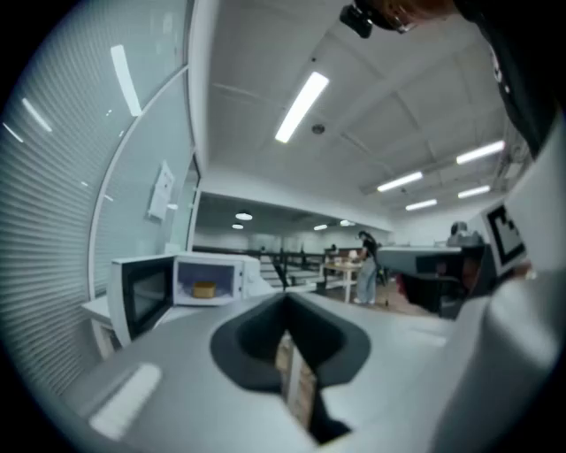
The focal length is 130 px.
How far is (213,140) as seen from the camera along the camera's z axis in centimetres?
230.3

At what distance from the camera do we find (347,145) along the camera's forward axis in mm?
2903

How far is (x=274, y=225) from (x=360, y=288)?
413.7 centimetres

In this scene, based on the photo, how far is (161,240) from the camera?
3.397 feet

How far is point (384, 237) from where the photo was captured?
19.366 feet

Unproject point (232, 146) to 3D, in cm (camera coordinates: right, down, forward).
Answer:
(-123.6, -193.2, 278.3)

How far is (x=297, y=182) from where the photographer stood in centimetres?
343.2

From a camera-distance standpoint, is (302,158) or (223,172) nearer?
(223,172)

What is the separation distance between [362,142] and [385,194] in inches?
127.55

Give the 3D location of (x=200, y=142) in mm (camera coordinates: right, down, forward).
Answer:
(-1255, -1268, 1614)

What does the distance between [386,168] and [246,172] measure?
13.271 ft

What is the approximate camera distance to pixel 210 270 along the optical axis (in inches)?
29.56

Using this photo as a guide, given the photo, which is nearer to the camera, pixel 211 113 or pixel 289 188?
pixel 211 113

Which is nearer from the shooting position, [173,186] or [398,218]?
[173,186]

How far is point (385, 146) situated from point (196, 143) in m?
4.08

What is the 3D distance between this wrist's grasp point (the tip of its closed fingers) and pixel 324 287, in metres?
3.34

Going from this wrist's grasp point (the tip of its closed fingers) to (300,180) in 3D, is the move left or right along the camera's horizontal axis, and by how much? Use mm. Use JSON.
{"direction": "right", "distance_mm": 432}

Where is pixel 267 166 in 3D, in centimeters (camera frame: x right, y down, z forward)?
(-40.7, -149.9, 311.9)

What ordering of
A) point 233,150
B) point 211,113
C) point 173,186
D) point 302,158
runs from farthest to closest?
point 302,158 > point 233,150 > point 211,113 > point 173,186

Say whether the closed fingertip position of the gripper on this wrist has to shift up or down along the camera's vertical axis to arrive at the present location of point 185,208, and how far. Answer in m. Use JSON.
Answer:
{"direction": "up", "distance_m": 0.347}

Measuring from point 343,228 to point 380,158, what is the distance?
162.00 inches

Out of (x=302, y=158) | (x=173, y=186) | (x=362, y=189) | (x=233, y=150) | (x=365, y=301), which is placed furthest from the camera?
(x=362, y=189)

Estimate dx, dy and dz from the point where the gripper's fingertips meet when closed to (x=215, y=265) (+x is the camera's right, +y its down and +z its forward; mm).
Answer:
(-438, 189, 656)

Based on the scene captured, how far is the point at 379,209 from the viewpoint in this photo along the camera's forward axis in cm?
528.9

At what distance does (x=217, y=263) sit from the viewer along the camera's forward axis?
0.60 meters

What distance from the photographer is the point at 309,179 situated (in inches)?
143.07

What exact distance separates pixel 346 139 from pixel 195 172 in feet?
10.88
